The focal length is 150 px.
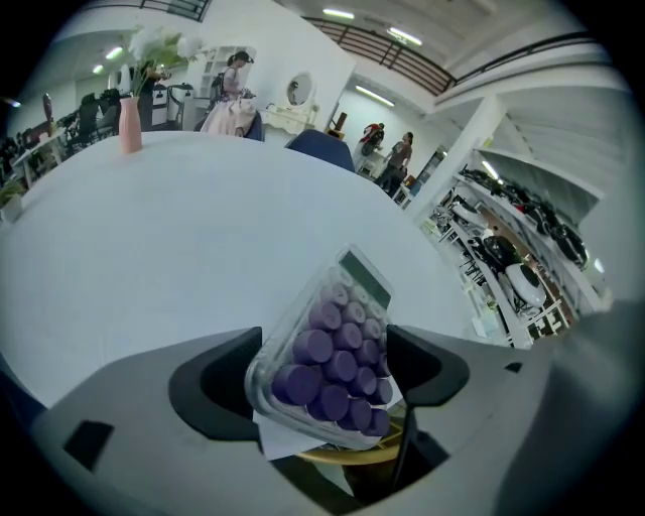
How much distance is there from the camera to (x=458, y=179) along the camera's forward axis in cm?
137.9

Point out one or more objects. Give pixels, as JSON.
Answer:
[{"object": "calculator", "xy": [333, 352]}]

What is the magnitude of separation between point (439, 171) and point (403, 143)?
1.880 m

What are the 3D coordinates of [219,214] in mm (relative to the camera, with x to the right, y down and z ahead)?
(-138, -55, 171)

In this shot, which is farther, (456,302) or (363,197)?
(363,197)

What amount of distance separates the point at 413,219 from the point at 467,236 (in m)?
0.754

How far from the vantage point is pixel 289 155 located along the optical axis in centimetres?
43.8

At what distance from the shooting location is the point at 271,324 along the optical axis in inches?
4.72

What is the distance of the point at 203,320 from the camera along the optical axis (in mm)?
95

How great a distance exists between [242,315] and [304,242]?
12.2cm

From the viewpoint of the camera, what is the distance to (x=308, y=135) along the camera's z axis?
0.686 meters

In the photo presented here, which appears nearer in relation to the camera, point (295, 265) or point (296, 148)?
point (295, 265)

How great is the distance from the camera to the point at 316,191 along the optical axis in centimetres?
33.1

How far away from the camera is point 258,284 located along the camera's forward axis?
0.451ft

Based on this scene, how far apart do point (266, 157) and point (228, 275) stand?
37.3 cm

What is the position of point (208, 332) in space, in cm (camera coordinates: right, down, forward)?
(-9.0, 5.8, 9.2)

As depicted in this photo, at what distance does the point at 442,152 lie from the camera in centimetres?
356.6

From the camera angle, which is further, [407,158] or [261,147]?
[407,158]
